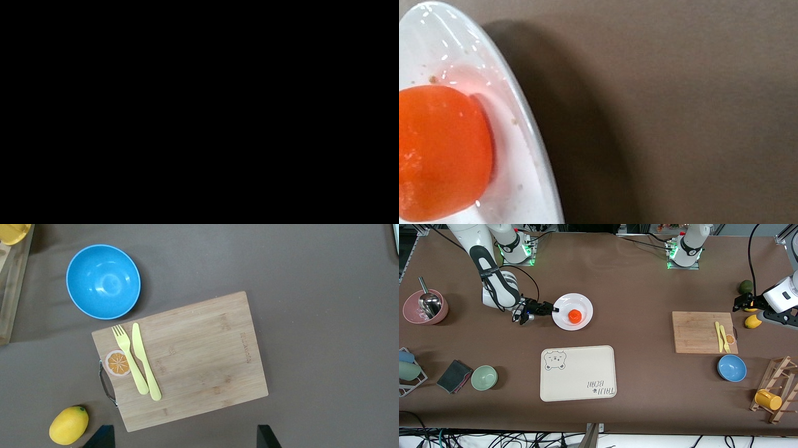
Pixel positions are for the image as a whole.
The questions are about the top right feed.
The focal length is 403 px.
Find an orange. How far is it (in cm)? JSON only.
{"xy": [429, 153], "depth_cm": 20.0}
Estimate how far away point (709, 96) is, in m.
0.124
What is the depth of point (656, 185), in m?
0.145
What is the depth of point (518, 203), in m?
0.215
